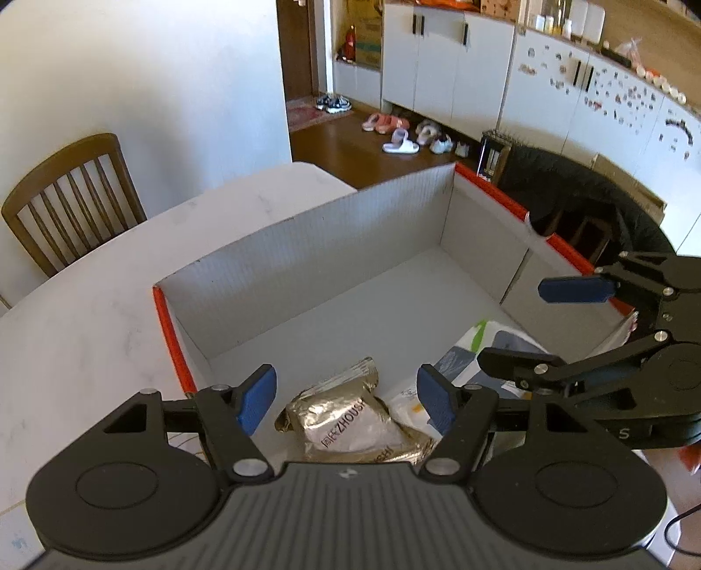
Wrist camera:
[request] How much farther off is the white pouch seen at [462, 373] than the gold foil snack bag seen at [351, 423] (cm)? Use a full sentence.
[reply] The distance from the camera to the white pouch seen at [462, 373] exceeds that to the gold foil snack bag seen at [351, 423] by 3.6 centimeters.
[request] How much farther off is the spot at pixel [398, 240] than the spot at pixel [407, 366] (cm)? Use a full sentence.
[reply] The distance from the camera to the spot at pixel [398, 240] exceeds that to the spot at pixel [407, 366] by 4.1 centimeters.
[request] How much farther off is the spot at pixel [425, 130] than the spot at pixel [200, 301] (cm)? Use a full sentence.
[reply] The distance from the camera to the spot at pixel [425, 130] exceeds that to the spot at pixel [200, 301] by 178.2 centimeters.
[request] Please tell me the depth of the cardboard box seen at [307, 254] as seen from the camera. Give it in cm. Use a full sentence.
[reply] The camera is separated from the cardboard box seen at [307, 254] by 25.8 centimeters.
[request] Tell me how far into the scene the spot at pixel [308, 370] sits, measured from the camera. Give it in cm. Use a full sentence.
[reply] In this image, the depth of the spot at pixel [308, 370] is roughly 26.9 centimeters.
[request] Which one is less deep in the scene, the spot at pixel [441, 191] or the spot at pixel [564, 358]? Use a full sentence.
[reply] Between the spot at pixel [441, 191] and the spot at pixel [564, 358], the one that comes first in depth is the spot at pixel [564, 358].
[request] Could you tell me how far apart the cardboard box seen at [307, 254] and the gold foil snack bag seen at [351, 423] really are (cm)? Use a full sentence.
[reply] Between the cardboard box seen at [307, 254] and the gold foil snack bag seen at [351, 423], the distance is 13.3 centimeters.
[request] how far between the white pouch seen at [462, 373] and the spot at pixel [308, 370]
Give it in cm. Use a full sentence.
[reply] A string stretched from the white pouch seen at [462, 373] to the spot at pixel [308, 370] would measure 12.5 centimeters.
